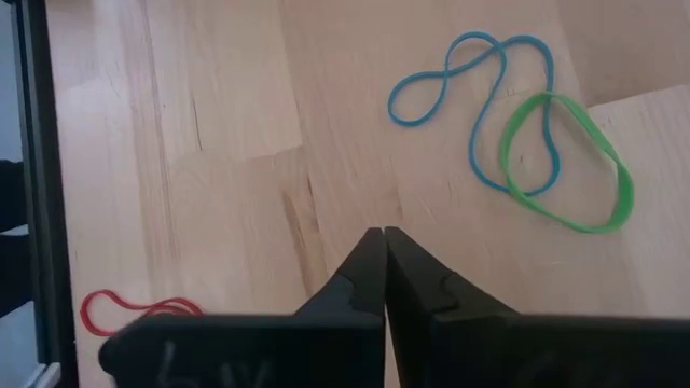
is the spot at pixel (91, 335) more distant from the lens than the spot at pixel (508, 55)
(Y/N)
Y
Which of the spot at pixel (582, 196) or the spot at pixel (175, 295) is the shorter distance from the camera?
The spot at pixel (582, 196)
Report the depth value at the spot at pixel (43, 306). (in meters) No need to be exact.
0.24 metres
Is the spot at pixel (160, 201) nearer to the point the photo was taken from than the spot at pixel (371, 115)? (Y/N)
N
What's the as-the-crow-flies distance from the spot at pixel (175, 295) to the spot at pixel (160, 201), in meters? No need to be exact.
0.06 metres
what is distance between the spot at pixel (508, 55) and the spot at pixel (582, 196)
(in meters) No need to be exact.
0.08 metres
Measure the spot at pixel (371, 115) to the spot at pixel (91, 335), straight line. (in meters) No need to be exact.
0.23 metres
